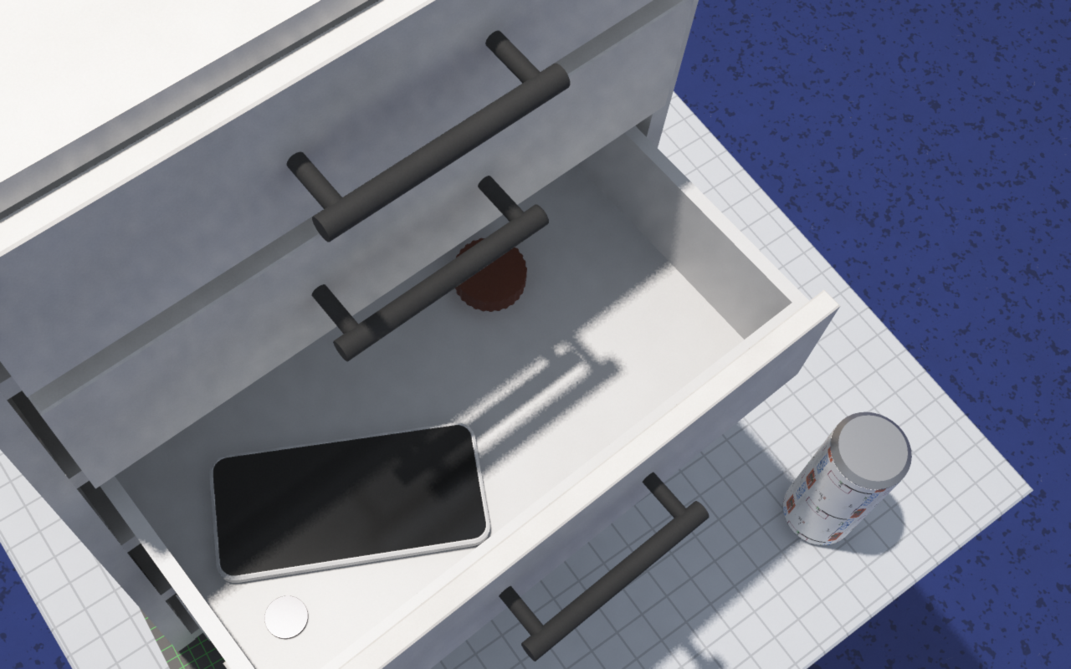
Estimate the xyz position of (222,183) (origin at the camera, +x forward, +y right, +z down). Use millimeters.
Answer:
(454, -111, -54)

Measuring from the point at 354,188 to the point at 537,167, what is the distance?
0.438ft

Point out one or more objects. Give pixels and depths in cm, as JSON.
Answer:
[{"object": "cap", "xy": [494, 282], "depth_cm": 73.0}, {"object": "coin", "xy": [286, 617], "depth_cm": 65.0}]

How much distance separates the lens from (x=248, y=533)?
2.170 feet

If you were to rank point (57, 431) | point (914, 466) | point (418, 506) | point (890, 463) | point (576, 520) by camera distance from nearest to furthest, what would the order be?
point (57, 431) → point (576, 520) → point (418, 506) → point (890, 463) → point (914, 466)

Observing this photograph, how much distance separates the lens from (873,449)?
81.7 cm

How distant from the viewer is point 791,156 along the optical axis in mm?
1828

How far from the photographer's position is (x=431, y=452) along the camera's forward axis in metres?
0.687

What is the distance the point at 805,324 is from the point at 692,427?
0.264 ft

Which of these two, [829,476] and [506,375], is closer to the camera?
[506,375]

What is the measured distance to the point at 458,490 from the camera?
67.9cm

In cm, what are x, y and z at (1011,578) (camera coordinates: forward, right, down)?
(157.8, 58.9, 30.2)

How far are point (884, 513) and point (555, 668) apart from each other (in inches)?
10.68

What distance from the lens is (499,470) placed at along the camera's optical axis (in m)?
0.694

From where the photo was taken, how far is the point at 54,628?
86.4 cm

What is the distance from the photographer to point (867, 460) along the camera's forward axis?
813 mm

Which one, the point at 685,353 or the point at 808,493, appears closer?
the point at 685,353

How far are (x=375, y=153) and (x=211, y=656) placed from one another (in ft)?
1.582
